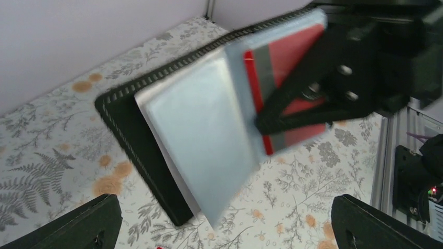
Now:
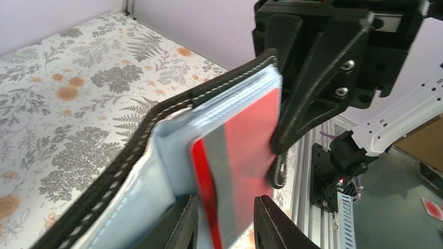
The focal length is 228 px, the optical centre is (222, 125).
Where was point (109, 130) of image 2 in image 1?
hidden
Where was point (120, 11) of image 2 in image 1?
[202, 16]
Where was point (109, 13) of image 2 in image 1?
[193, 19]
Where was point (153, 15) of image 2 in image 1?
[229, 19]
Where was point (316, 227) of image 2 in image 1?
hidden
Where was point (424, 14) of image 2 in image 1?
moved
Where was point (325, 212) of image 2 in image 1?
[412, 219]
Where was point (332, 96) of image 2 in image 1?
moved
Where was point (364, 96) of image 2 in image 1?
moved
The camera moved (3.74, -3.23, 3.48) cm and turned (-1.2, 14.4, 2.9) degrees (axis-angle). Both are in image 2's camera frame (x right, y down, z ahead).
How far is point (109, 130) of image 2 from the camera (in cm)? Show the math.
Same point in image 1: hidden, so can't triangulate
Depth ≈ 46.0 cm
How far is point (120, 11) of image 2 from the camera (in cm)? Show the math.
Same point in image 1: (202, 16)
Lens distortion: small
With the camera's turn undone = (202, 16) rotated by (1.2, -14.4, -2.9) degrees = (135, 6)
Parallax in x = 135 - 120 = 15 px
Pixels from centre = 135 - 222 = -87 px
Depth = (focal length × move right - pixels from centre × move ahead) / parallax = (228 × 3.74 - (-87) × 3.48) / 15 = (852.72 - (-302.76)) / 15 = 1155.48 / 15 = 77.0 cm
